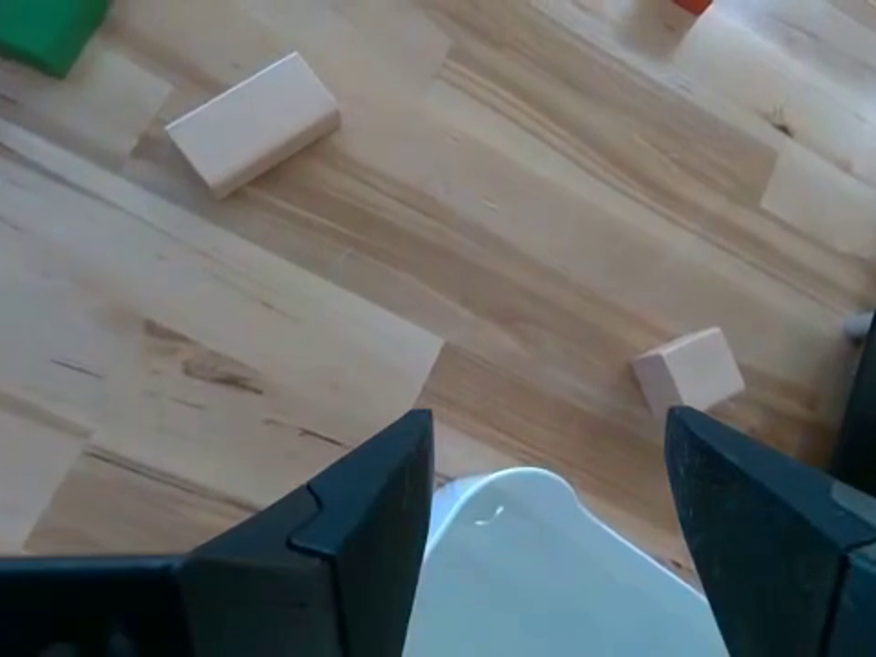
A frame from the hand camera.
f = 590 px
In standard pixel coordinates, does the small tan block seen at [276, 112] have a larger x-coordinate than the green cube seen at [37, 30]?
yes
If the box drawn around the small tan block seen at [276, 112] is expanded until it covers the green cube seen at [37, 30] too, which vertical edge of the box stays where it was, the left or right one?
right
